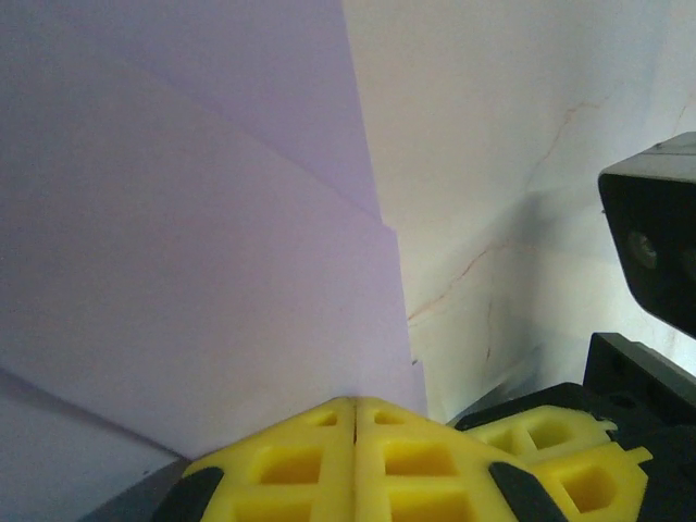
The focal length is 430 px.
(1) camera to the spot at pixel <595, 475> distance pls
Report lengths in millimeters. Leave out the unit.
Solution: 91
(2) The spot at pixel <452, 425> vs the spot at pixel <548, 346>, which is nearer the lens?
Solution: spot at pixel <452, 425>
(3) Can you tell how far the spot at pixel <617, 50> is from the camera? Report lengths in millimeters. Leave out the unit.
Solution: 137
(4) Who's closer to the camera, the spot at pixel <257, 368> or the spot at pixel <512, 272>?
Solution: spot at pixel <257, 368>
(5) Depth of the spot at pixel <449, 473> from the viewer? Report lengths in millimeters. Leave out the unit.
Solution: 67
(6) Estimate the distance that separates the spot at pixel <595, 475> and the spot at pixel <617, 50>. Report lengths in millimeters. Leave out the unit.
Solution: 128
